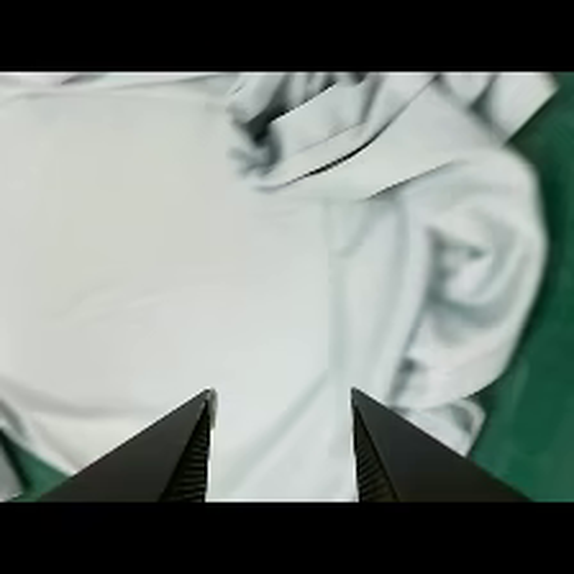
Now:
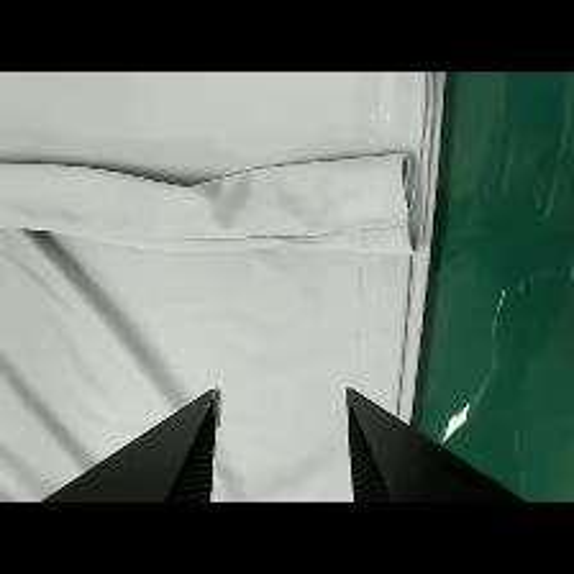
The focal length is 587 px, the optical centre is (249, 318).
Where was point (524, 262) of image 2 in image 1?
out of view
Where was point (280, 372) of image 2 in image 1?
hidden
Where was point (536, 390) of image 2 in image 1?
out of view
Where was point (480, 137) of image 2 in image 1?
out of view
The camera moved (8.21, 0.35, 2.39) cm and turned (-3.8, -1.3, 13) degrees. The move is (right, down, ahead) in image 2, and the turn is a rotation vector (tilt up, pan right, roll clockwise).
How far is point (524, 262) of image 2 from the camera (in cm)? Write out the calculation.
In image 1: out of view, so can't triangulate
Estimated depth ≈ 26.6 cm
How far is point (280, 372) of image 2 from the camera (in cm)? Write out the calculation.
In image 1: hidden, so can't triangulate
Estimated depth ≈ 32.8 cm
